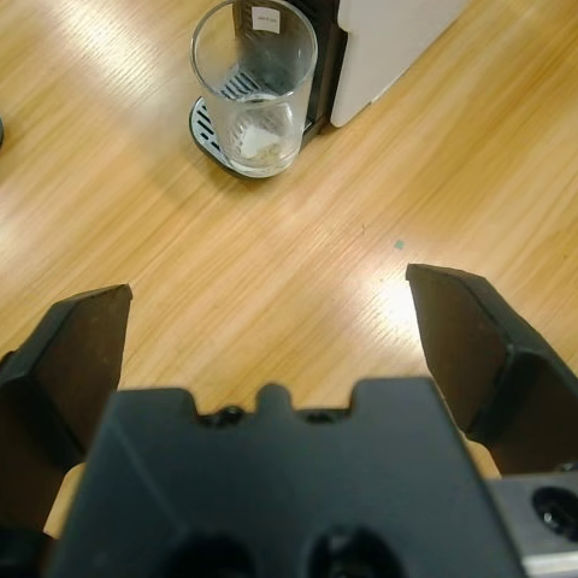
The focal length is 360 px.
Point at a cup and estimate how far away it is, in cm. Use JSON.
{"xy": [253, 47], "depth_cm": 25.2}
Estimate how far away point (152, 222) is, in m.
0.301
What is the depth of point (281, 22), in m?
0.214
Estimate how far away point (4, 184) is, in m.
0.309
